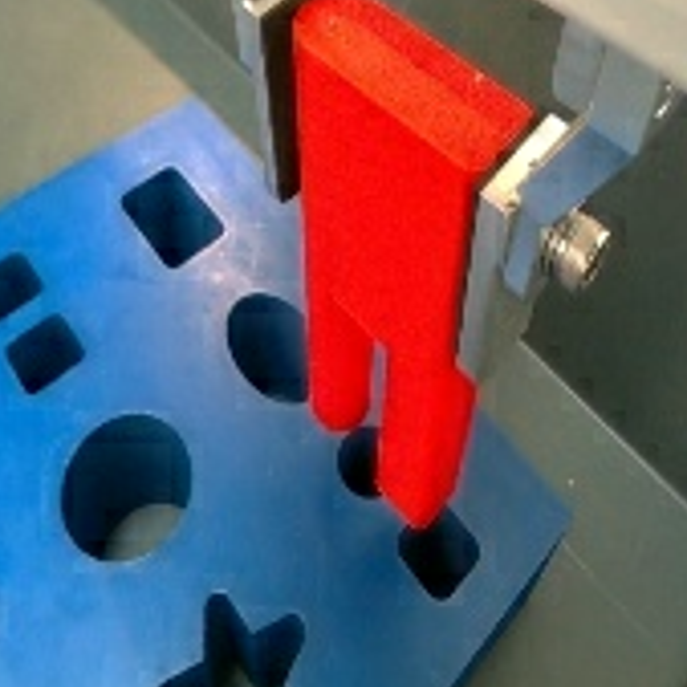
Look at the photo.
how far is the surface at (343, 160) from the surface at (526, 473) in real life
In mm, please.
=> 129 millimetres
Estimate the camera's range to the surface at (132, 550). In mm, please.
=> 245 millimetres
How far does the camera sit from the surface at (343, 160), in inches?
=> 5.1 inches
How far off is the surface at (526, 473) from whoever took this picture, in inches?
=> 8.7 inches
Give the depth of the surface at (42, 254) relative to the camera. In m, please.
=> 0.257 metres
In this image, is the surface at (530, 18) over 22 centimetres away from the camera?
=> yes
